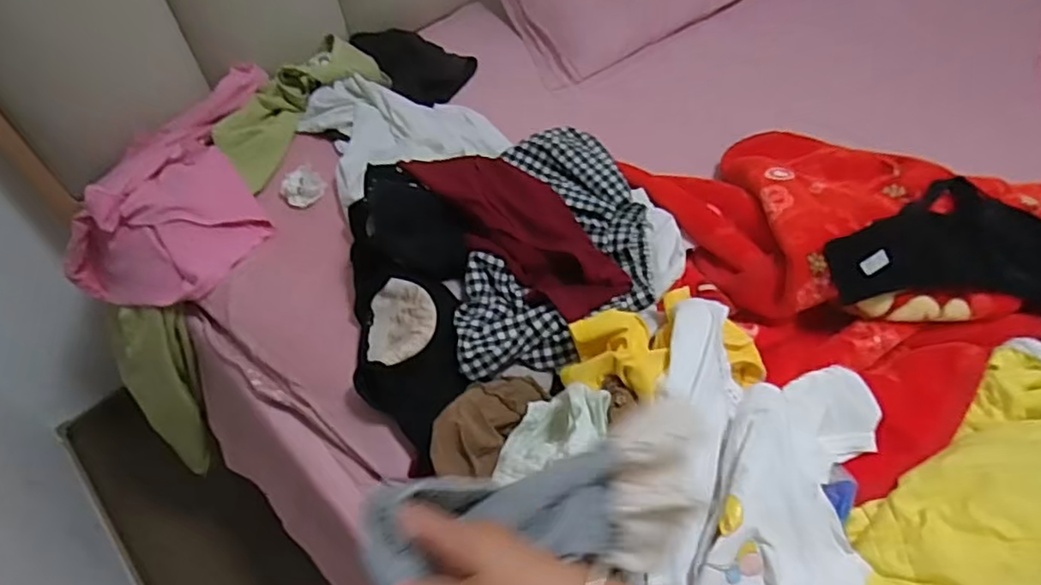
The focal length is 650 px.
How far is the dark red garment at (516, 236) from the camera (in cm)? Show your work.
Edges: (401, 165), (629, 290)
Physical span ~ 32.5 cm
Span in pixels = sqrt((629 - 401)**2 + (290 - 165)**2) = 260 px
Depth = focal length * physical span / span in pixels = 650 * 32.5 / 260 = 81.2 cm
